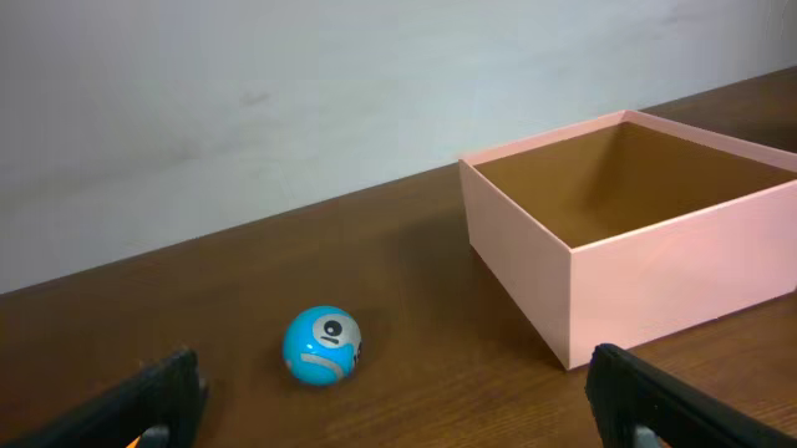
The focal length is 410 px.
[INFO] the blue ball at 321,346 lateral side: Left.
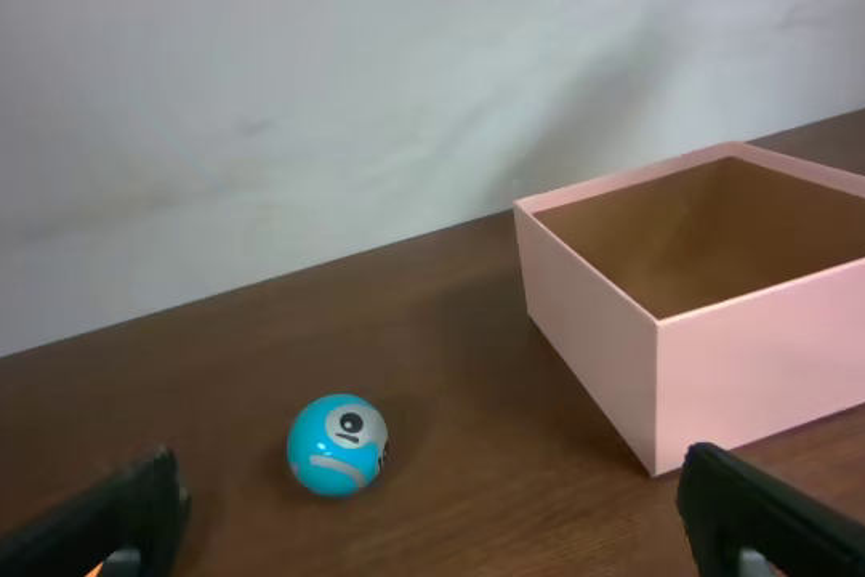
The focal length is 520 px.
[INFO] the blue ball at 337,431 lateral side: Left.
